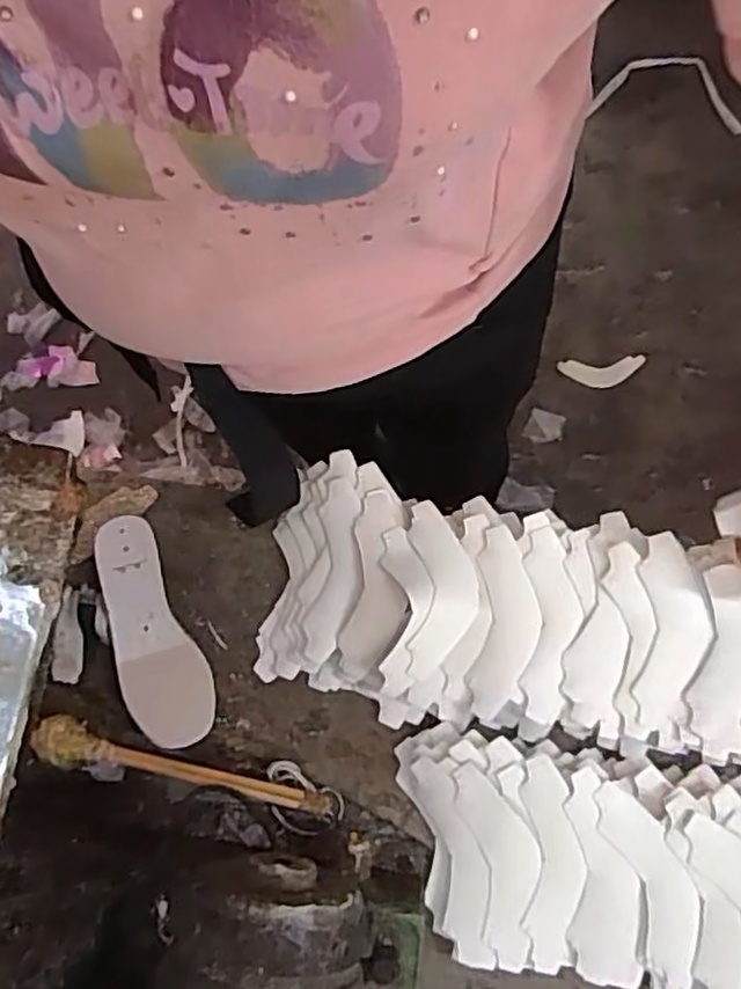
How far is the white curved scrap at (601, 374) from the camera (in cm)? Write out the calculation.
Edges: (556, 369), (645, 362)
Real size across the line of sight ~ 14.6 cm
Apparent size = sqrt((645 - 556)**2 + (369 - 362)**2) = 89 px
Focal length ~ 760 px
Depth = focal length * real size / apparent size = 760 * 14.6 / 89 = 124.7 cm
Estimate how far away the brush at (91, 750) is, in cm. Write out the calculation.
Edges: (35, 726), (329, 816)
Real size across the line of sight ~ 19.1 cm
Apparent size = sqrt((329 - 35)**2 + (816 - 726)**2) = 307 px
Depth = focal length * real size / apparent size = 760 * 19.1 / 307 = 47.3 cm
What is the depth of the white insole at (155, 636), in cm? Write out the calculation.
Edges: (103, 525), (191, 746)
Real size across the line of sight ~ 15.6 cm
Apparent size = sqrt((191 - 103)**2 + (746 - 525)**2) = 238 px
Depth = focal length * real size / apparent size = 760 * 15.6 / 238 = 49.8 cm
